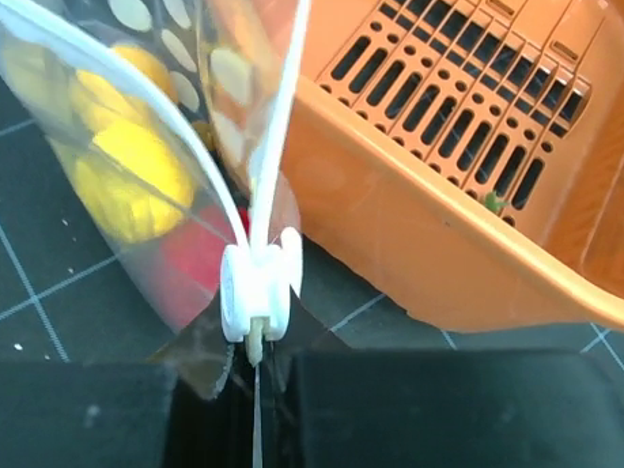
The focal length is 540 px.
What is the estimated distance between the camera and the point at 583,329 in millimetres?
396

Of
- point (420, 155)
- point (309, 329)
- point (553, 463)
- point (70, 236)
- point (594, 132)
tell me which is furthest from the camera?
point (594, 132)

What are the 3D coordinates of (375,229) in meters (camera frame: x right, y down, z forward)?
(0.030, -0.002, 0.257)

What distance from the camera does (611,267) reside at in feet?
1.002

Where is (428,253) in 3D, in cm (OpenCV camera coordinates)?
(5.2, 0.9, 24.6)

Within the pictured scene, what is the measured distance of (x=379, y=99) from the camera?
39.0cm

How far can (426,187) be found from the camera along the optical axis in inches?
7.73

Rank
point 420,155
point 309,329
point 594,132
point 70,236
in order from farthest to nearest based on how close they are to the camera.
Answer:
point 594,132 → point 420,155 → point 70,236 → point 309,329

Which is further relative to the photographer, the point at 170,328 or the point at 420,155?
the point at 420,155

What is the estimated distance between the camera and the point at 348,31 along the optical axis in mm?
399

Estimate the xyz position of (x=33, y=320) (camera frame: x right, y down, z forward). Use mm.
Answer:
(-160, 50, 296)

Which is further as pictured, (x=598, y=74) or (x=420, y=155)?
(x=598, y=74)

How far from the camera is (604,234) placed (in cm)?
33.2

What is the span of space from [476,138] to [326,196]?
193 millimetres

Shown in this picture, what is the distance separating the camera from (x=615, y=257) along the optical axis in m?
0.307

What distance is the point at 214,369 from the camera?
0.263 feet

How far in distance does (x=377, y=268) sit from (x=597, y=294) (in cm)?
12.2

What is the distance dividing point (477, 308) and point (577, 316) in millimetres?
59

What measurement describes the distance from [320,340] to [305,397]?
0.185ft

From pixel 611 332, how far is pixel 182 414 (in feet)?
1.402

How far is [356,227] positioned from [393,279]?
48mm

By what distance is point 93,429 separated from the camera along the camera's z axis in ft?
0.102
